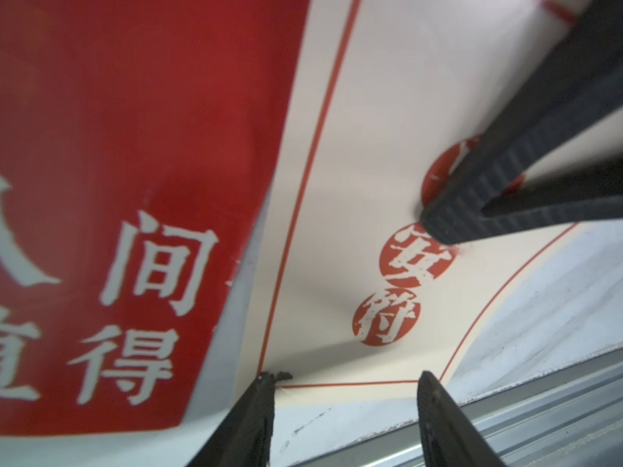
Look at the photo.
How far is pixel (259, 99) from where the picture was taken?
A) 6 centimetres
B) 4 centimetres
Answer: A
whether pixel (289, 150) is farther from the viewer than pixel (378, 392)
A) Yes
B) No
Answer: B
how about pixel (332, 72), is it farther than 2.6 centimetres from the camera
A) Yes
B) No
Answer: A
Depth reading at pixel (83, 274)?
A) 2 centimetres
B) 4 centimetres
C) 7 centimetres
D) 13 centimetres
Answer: C
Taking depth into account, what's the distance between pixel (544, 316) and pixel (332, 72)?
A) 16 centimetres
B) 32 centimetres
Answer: A
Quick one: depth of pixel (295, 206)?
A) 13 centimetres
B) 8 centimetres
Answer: B
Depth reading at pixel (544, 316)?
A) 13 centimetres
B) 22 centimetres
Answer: A
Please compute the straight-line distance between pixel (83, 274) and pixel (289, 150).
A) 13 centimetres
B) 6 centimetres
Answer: B
